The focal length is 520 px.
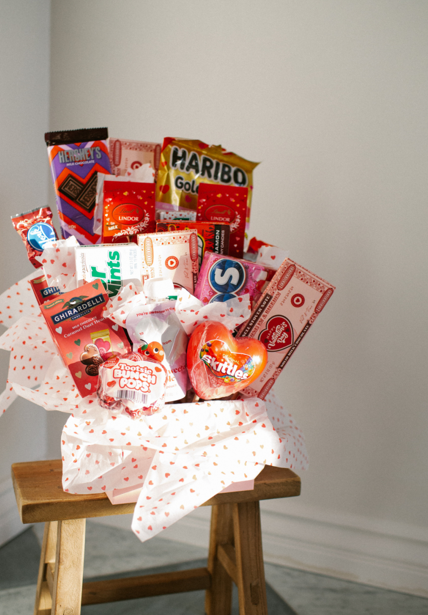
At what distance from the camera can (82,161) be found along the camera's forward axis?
1.08 m

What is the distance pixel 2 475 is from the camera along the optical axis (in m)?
1.60

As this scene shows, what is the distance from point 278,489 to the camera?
0.99m

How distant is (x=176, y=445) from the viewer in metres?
0.85

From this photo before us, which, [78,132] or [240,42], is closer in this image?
[78,132]

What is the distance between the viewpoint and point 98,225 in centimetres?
107

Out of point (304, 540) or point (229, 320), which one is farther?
point (304, 540)

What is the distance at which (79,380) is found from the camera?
0.87 metres

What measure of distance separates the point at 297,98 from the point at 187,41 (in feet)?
1.24

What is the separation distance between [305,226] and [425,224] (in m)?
0.32

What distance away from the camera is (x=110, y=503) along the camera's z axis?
0.88m

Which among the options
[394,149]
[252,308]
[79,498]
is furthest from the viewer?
[394,149]

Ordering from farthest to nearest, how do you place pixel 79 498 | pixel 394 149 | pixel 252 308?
pixel 394 149 > pixel 252 308 > pixel 79 498

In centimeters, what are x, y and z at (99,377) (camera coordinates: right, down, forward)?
(-19, 12, 85)

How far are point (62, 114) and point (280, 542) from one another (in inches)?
60.4

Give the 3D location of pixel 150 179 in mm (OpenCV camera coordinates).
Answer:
(-130, -258, 1074)

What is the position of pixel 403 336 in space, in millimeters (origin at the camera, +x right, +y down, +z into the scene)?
(525, 81, 1472)

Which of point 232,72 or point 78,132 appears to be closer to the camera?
point 78,132

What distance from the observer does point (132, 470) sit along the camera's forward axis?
86 centimetres

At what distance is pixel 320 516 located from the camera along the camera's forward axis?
1.56 m

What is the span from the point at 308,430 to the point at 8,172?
119cm

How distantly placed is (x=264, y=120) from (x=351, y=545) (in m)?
1.27

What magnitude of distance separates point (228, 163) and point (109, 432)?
2.07 feet
